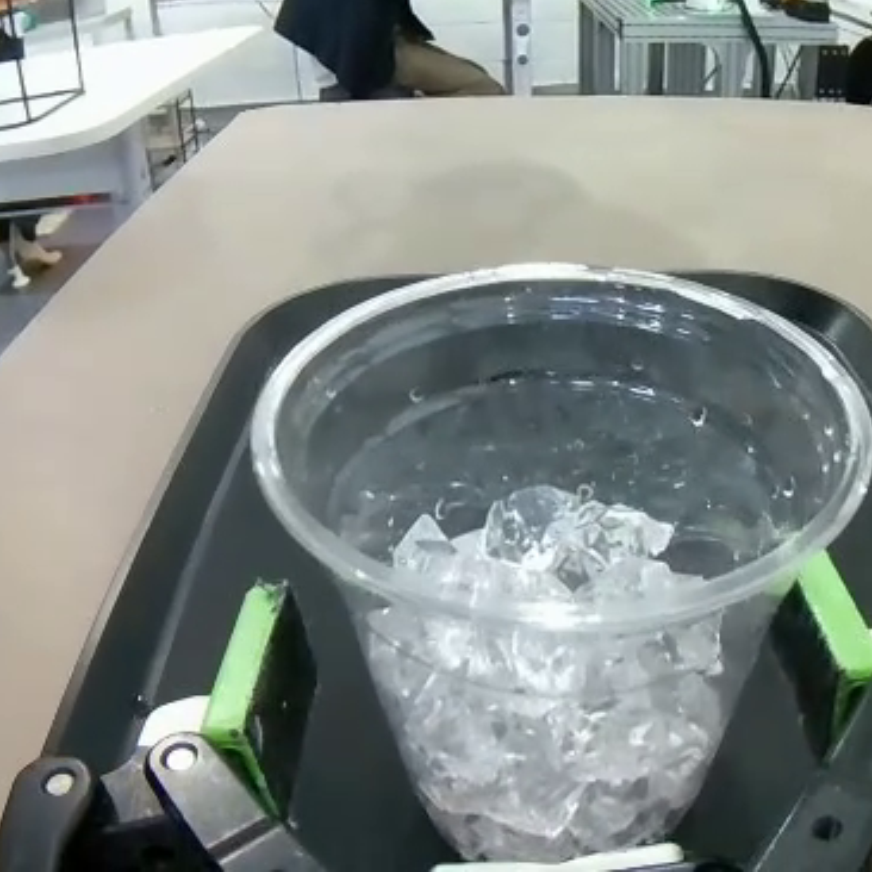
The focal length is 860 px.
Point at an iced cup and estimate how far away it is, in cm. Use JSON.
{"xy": [563, 477], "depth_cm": 17.6}
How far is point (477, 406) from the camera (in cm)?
16.7
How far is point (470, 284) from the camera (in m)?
0.159
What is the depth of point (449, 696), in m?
0.113
